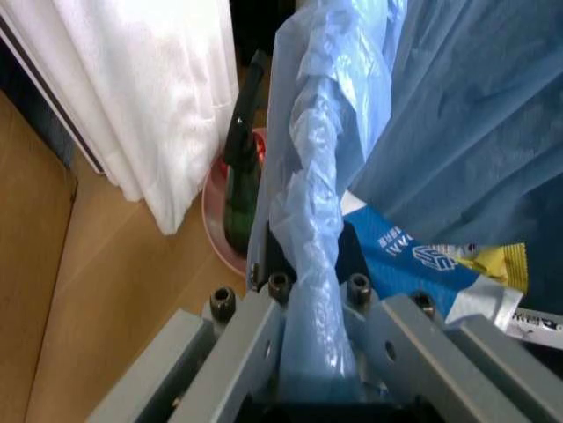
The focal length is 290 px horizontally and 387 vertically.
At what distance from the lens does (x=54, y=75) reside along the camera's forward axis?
33.7cm

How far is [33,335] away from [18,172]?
166 millimetres

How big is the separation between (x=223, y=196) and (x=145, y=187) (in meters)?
0.13

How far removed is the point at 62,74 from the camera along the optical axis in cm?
32.9

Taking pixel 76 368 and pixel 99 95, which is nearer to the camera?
pixel 99 95

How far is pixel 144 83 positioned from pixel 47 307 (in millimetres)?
299

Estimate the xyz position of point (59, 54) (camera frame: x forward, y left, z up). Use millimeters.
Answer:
(310, 243, 130)

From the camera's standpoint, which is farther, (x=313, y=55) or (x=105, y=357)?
(x=105, y=357)

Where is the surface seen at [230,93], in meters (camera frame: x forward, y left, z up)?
(0.457, 0.079, 0.142)

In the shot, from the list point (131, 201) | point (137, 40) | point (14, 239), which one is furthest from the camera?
point (131, 201)

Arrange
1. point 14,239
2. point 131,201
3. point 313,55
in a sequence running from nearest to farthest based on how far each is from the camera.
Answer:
point 313,55 < point 14,239 < point 131,201

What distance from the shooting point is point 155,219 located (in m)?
0.48

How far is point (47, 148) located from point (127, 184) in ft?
0.37

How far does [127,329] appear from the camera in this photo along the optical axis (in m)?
0.42

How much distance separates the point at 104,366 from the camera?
0.40 metres

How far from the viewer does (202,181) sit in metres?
0.49

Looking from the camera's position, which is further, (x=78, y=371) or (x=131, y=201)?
(x=131, y=201)

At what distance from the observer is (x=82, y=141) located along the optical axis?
1.469 feet

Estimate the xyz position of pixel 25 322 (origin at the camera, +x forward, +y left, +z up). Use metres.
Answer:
(0.369, 0.335, -0.109)

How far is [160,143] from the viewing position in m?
0.39

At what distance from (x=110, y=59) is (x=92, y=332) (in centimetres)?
30.0

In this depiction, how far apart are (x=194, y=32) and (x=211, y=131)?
0.431 feet

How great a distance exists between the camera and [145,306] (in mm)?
431
